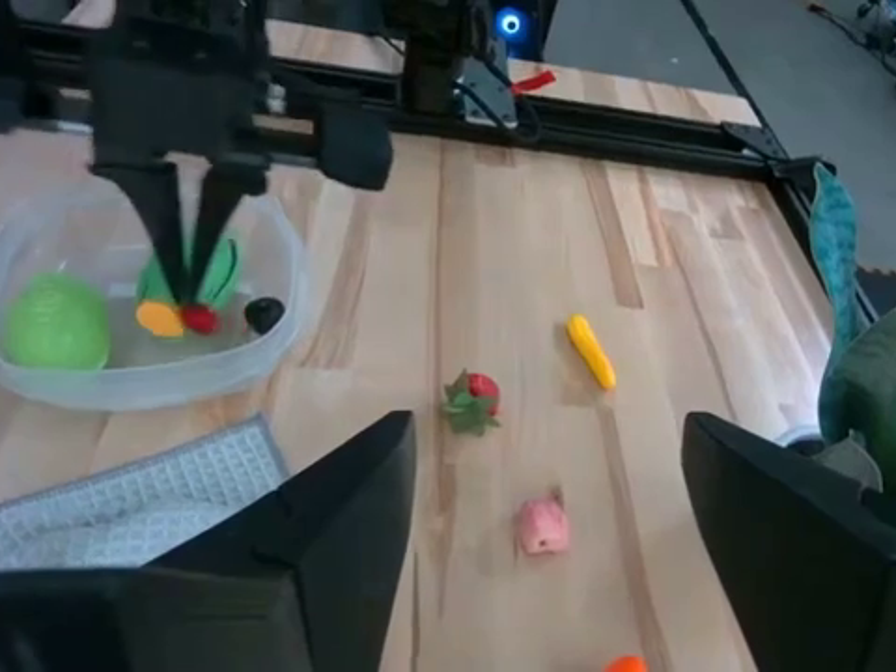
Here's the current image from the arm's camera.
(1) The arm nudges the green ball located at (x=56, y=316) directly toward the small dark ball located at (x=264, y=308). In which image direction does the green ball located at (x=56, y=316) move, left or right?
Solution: Right.
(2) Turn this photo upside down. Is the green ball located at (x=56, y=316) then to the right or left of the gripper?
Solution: Right.
